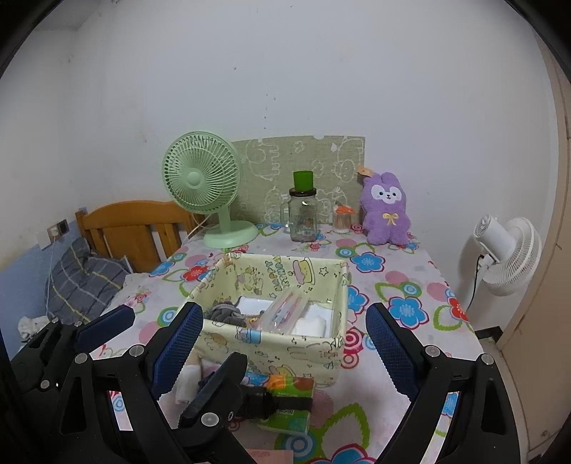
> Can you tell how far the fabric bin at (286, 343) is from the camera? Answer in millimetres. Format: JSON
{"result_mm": 197}
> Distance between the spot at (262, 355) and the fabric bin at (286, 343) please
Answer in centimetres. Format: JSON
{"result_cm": 4.3}
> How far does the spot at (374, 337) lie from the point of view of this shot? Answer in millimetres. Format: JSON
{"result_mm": 99}
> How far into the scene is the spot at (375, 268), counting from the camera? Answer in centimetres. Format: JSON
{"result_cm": 45.3}
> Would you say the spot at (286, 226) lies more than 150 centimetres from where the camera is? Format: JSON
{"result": false}
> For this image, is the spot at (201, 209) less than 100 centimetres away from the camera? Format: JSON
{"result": true}
